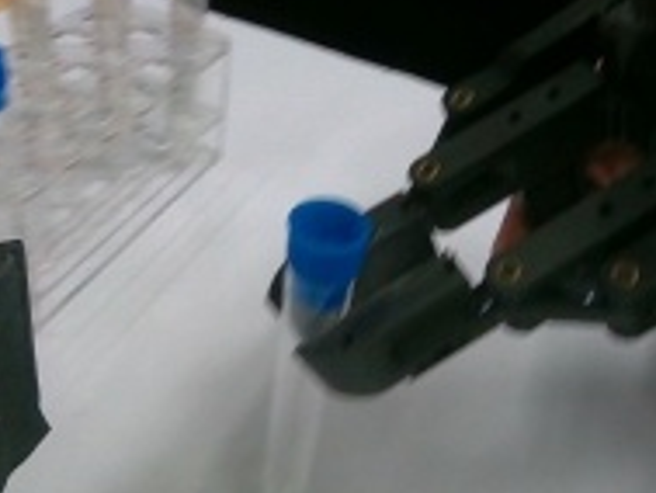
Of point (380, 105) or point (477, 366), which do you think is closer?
point (477, 366)

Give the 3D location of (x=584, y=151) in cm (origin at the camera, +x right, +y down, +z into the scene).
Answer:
(6.3, -2.3, 18.8)

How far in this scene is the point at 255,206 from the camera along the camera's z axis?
0.39 metres

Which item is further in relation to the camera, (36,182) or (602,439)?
(602,439)

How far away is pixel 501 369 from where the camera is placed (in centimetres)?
33.1

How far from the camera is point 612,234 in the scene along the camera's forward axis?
5.99 inches

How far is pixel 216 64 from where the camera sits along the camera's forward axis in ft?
1.27

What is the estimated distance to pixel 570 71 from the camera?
178 millimetres

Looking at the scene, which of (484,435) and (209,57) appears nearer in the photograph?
(484,435)

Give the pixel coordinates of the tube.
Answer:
(303, 369)

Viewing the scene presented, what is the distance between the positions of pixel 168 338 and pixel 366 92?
24.4 cm

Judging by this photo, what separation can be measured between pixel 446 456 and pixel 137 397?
122 millimetres

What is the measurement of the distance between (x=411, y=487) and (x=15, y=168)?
7.39 inches

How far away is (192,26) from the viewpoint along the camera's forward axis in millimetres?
349

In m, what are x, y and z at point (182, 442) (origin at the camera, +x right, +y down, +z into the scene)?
(-0.055, 0.073, 0.279)

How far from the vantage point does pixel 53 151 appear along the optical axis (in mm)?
287

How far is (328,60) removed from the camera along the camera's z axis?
0.52 metres

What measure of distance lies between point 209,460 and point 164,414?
26 millimetres
